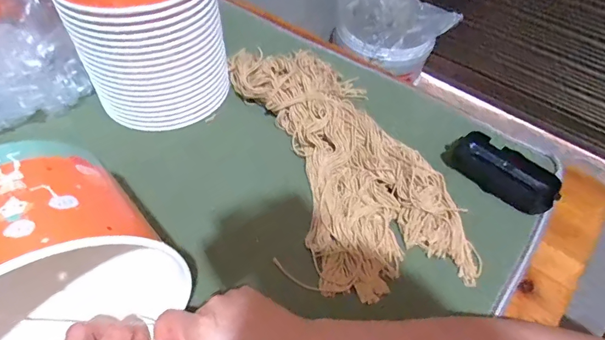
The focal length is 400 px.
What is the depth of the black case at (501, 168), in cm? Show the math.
Edge pixels: (445, 146), (552, 206)
Physical size ≈ 13.9 cm
Size in the image = √((552 - 445)² + (206 - 146)²) = 123 px
Depth = focal length × physical size / size in the image = 400 × 13.9 / 123 = 45.2 cm
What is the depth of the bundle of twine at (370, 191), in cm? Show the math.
Edge pixels: (261, 52), (367, 303)
Physical size ≈ 31.0 cm
Size in the image = √((367 - 261)² + (303 - 52)²) = 272 px
Depth = focal length × physical size / size in the image = 400 × 31.0 / 272 = 45.6 cm
